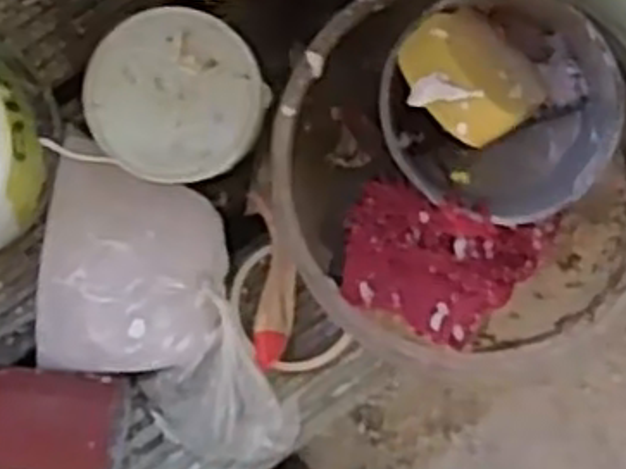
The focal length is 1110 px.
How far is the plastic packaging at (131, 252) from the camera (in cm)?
78.3
